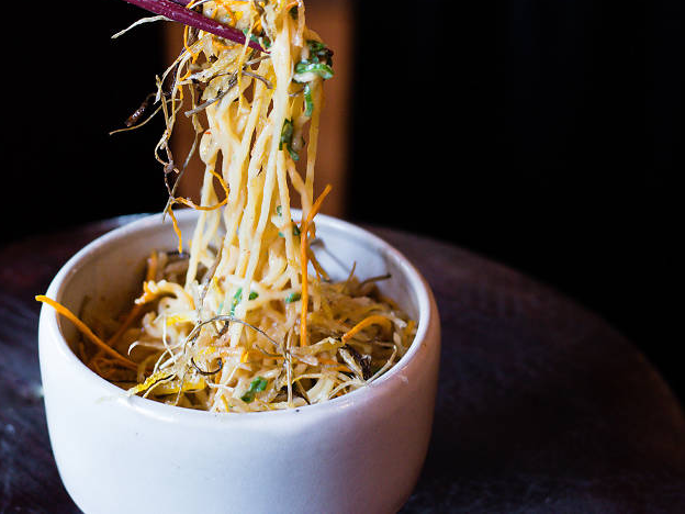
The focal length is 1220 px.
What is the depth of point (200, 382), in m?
0.397
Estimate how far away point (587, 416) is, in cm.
47.9
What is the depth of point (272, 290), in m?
0.417
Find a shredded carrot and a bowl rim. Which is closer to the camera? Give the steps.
Shredded carrot: pixel (304, 263), depth: about 41.0 cm
Bowl rim: pixel (243, 417), depth: about 35.7 cm
Comparison: 35.7 < 41.0
Answer: bowl rim
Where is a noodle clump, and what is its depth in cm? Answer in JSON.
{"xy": [249, 223], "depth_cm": 41.4}
